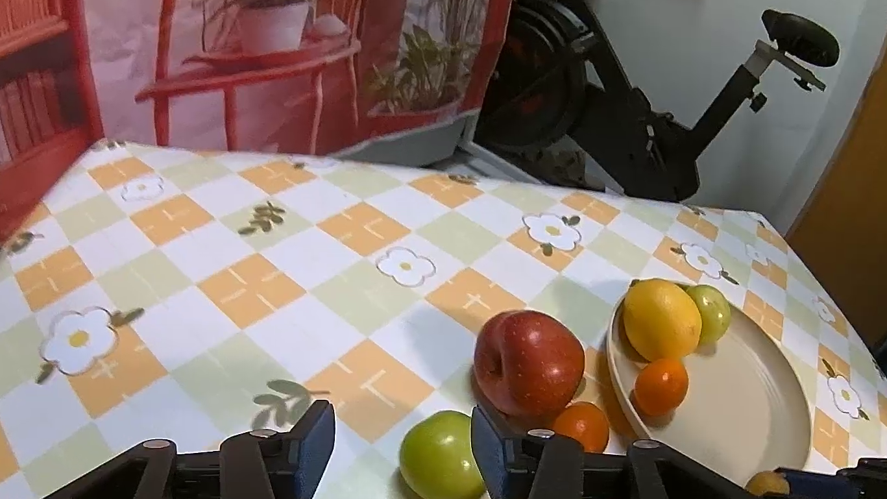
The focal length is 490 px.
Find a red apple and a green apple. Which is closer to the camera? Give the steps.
Red apple: at (527, 355), depth ≈ 24.5 cm
Green apple: at (437, 464), depth ≈ 21.3 cm
Depths: 21.3 < 24.5
Closer to the camera: green apple
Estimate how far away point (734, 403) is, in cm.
30.4
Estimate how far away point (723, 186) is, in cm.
124.5
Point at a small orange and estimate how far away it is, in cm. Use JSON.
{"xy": [660, 387], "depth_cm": 27.2}
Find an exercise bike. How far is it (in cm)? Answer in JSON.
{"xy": [541, 97], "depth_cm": 127.2}
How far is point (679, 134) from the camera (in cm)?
104.2
